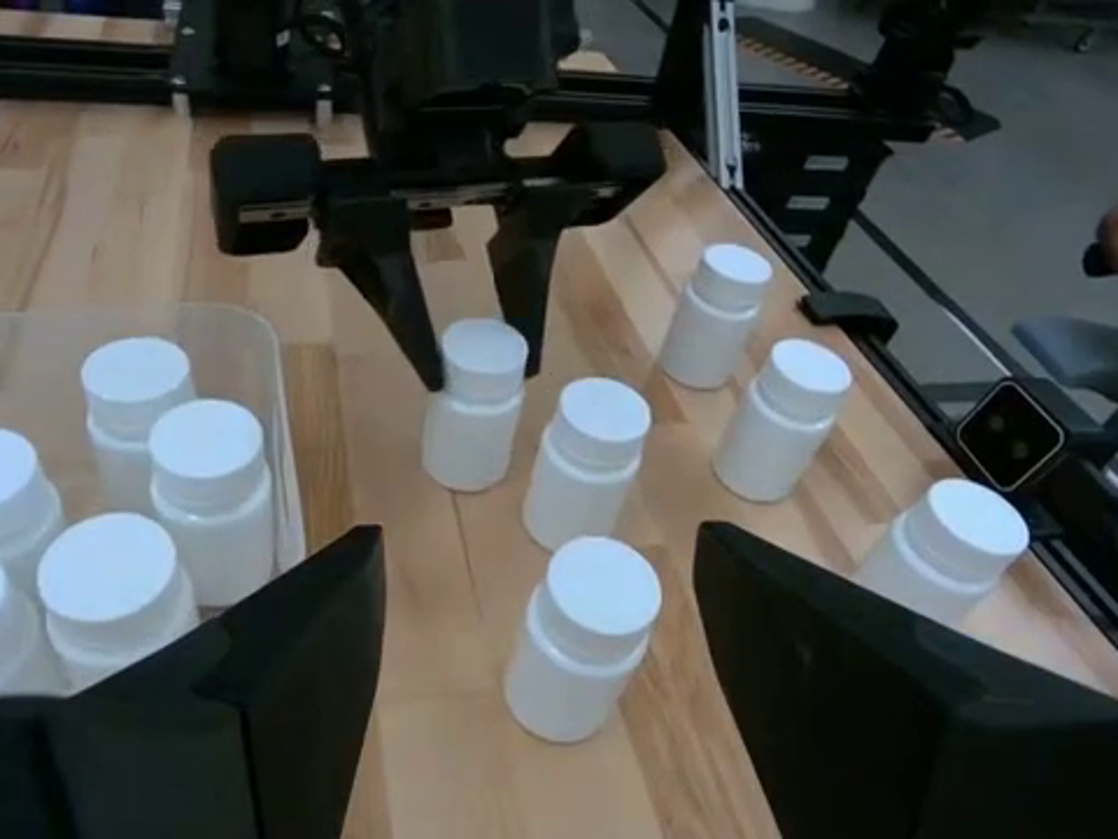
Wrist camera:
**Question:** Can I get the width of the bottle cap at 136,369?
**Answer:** I'd put it at 0.034 meters.

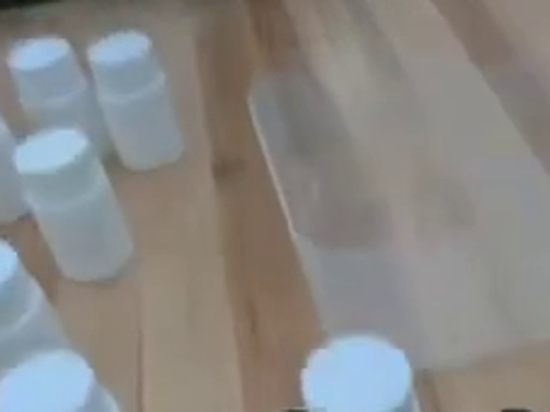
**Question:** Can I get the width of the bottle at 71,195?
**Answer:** I'd put it at 0.037 meters.

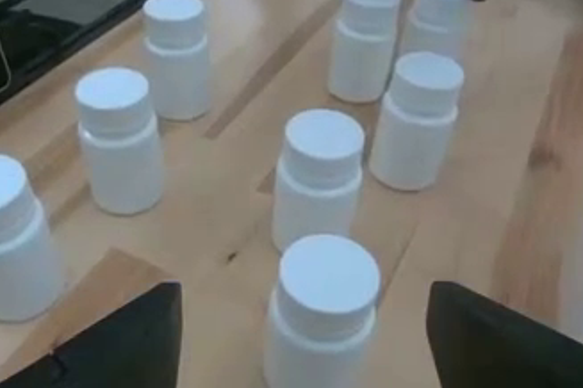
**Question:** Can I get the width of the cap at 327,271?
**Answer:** I'd put it at 0.035 meters.

